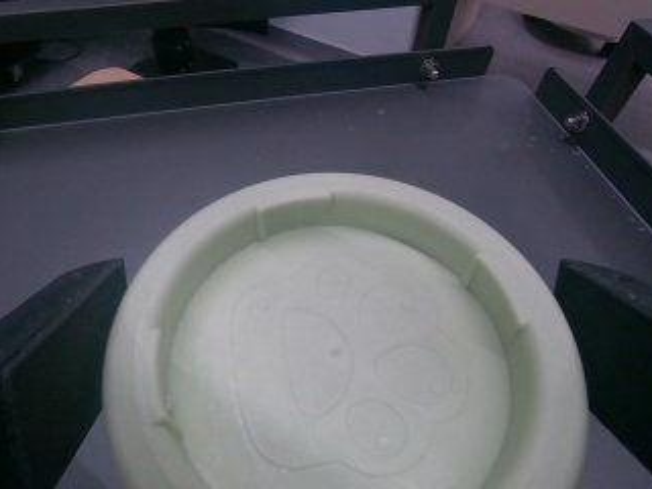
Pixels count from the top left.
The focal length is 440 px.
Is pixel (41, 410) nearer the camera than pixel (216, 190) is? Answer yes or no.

Yes

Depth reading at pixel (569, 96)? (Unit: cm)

Approximately 22.5cm

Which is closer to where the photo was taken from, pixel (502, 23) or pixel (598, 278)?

Pixel (598, 278)

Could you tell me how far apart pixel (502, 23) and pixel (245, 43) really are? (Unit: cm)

Approximately 103.3cm

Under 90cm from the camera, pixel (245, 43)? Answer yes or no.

No

